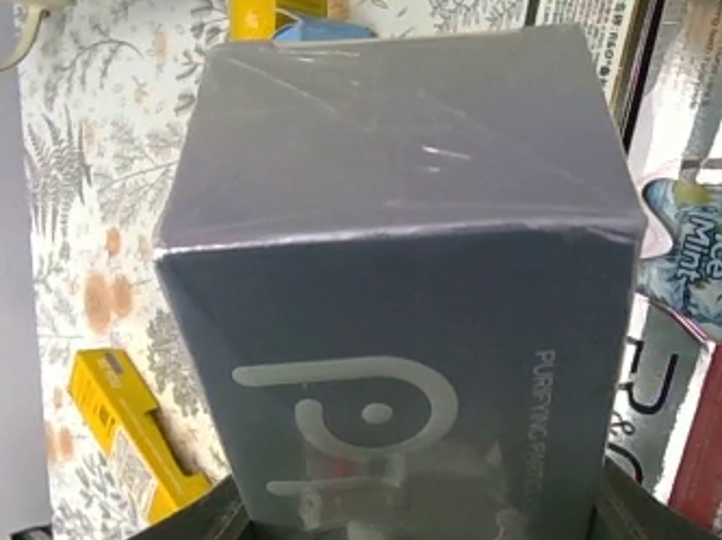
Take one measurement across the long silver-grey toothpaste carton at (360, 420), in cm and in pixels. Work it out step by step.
Physical size ≈ 4.2 cm
Edges: (217, 428), (609, 408)
Size in pixels = √((609 − 217)² + (428 − 408)²) = 393 px
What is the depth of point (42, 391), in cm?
72.4
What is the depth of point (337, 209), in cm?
7.5
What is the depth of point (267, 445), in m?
0.093
